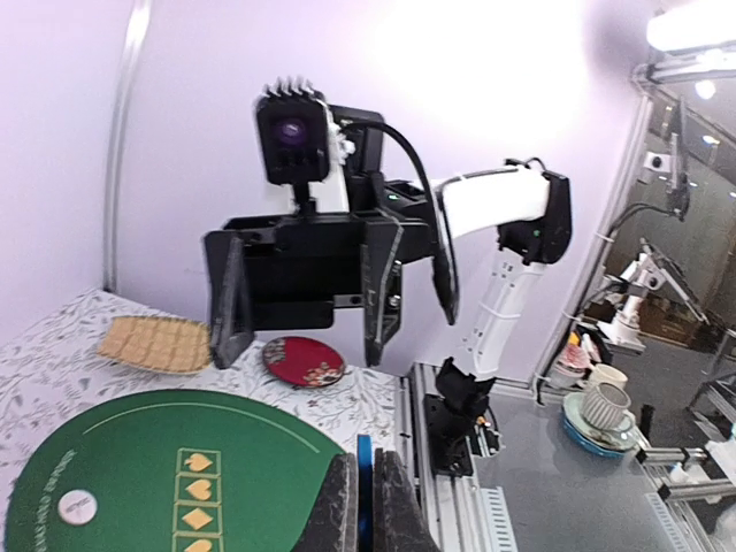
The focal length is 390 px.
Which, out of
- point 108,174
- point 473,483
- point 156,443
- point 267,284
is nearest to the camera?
point 267,284

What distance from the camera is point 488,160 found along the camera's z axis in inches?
26.63

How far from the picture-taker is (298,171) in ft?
0.648

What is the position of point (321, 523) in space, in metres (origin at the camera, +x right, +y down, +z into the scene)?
(-0.008, 0.047, 0.062)

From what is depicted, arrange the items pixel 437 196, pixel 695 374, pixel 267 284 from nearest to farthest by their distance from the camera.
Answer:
pixel 267 284, pixel 437 196, pixel 695 374

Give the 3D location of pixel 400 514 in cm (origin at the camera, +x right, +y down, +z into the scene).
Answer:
(0.7, 4.6, 6.4)

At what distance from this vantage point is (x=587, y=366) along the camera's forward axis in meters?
0.856

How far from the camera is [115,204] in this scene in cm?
73.6

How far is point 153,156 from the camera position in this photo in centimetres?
70.8

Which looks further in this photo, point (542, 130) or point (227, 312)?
point (542, 130)

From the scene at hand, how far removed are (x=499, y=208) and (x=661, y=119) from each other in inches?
22.28

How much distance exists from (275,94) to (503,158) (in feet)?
1.960

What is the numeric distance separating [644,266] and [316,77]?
818mm

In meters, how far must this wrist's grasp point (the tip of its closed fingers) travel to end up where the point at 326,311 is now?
0.146

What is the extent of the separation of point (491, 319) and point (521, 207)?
173 millimetres

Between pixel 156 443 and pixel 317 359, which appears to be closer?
pixel 156 443

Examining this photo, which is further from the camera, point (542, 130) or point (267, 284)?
point (542, 130)

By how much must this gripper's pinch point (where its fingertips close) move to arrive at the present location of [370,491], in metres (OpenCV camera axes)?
(0.001, 0.000, -0.011)

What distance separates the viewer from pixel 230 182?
2.359ft

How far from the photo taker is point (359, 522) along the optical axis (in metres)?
0.074

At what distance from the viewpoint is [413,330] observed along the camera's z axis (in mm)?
813

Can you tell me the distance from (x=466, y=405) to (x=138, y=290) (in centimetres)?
74.6

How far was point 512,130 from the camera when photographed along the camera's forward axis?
65.4cm

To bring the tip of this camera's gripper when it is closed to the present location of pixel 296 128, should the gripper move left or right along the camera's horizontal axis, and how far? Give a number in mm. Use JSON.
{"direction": "left", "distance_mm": 34}

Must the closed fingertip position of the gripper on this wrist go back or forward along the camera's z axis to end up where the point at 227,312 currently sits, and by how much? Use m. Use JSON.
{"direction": "forward", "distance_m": 0.074}

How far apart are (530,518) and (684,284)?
513 millimetres

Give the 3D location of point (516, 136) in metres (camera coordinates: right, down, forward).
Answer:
(0.280, -0.247, 0.657)
